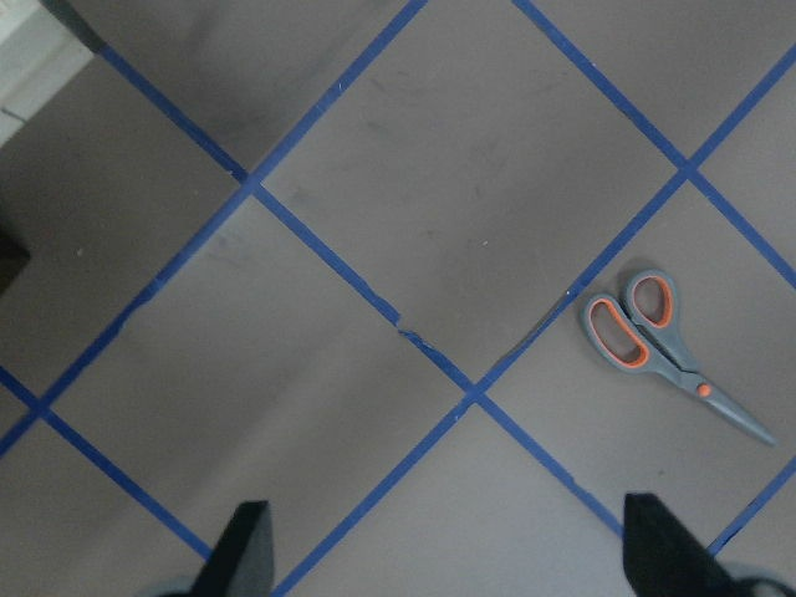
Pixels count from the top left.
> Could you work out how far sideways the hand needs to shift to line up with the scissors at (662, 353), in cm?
19.2 centimetres to the right.
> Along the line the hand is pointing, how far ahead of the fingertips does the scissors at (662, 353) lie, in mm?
297 millimetres.
